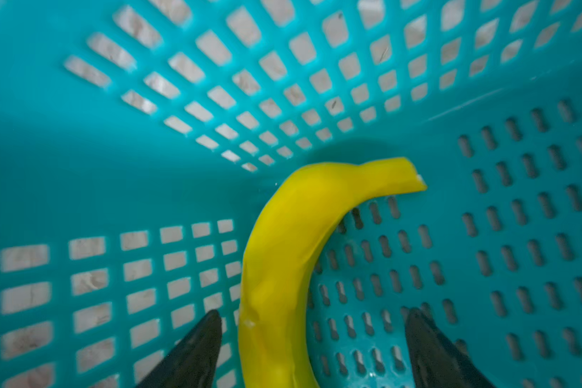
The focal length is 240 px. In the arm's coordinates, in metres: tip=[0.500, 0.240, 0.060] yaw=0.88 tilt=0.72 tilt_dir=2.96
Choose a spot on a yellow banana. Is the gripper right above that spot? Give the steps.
Yellow banana: at (322, 191)
Going straight down, the gripper lands at: (332, 301)
Offset right in the picture ~ 0.005 m (as if seen from straight overhead; perspective puts the point's pixel left of the landing spot)
Offset up in the picture ~ 0.049 m
Picture right, in the arm's axes = (cos(yaw), sin(yaw)) = (cos(0.88), sin(0.88)) = (0.637, 0.771)
Picture up, in the arm's axes = (-sin(yaw), cos(yaw)) = (-0.771, 0.637)
Move = offset right * picture right + offset up * picture up = 0.005 * (0.637, 0.771) + 0.049 * (-0.771, 0.637) = (-0.035, 0.035) m
New position = tip + move = (0.500, 0.240) + (-0.035, 0.035) = (0.465, 0.275) m
Distance to move = sqrt((-0.035)**2 + 0.035**2) = 0.049 m
Lined up (within 0.02 m)? 0.049 >= 0.02, so no
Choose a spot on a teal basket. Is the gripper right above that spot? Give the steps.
Teal basket: at (164, 90)
Going straight down, the gripper lands at: (332, 301)
Offset right in the picture ~ -0.029 m
Offset up in the picture ~ 0.075 m
Picture right, in the arm's axes = (cos(yaw), sin(yaw)) = (cos(0.88), sin(0.88)) = (0.637, 0.771)
Picture up, in the arm's axes = (-sin(yaw), cos(yaw)) = (-0.771, 0.637)
Move = offset right * picture right + offset up * picture up = -0.029 * (0.637, 0.771) + 0.075 * (-0.771, 0.637) = (-0.076, 0.025) m
New position = tip + move = (0.500, 0.240) + (-0.076, 0.025) = (0.424, 0.265) m
Distance to move = sqrt((-0.076)**2 + 0.025**2) = 0.080 m
Lined up (within 0.02 m)? 0.080 >= 0.02, so no
